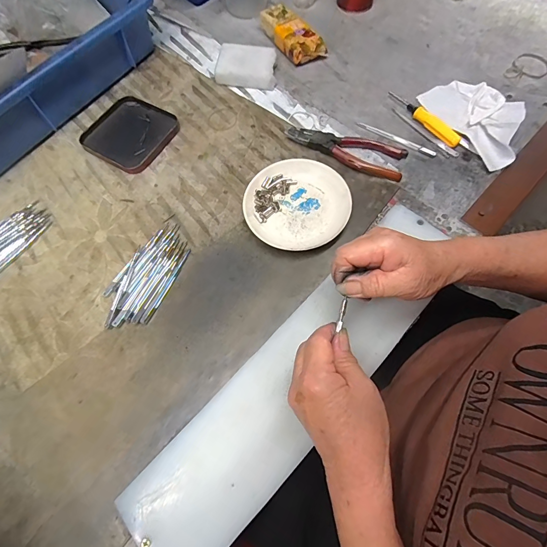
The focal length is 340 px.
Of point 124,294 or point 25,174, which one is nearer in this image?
point 124,294

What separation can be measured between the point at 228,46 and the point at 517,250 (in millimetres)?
450

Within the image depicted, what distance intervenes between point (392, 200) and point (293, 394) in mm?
262

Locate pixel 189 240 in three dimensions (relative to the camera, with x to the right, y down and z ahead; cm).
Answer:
(-9.7, -3.8, 38.8)

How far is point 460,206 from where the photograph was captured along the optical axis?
0.389m

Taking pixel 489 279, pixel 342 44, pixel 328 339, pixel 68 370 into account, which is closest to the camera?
pixel 328 339

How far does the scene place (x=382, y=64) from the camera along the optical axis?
48.8 cm

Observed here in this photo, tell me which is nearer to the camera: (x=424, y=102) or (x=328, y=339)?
(x=328, y=339)

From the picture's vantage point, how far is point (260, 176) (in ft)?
1.323

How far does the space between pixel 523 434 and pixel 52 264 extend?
451mm

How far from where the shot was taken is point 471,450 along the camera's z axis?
0.227 metres

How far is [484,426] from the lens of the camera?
0.743 feet

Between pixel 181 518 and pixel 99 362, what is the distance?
16.1 cm

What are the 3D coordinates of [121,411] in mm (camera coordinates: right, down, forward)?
(-144, 131, 321)

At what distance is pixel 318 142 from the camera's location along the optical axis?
42.1 centimetres

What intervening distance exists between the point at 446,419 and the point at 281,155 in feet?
1.108

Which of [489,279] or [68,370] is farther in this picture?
[68,370]

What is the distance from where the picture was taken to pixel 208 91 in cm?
47.7

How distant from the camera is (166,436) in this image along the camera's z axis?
308 millimetres

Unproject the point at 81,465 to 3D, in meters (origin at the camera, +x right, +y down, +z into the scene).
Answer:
(-0.171, 0.171, 0.302)

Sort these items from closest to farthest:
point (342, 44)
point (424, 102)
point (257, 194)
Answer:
point (257, 194) → point (424, 102) → point (342, 44)

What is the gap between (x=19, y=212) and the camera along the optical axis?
397mm

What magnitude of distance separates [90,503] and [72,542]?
0.094 ft
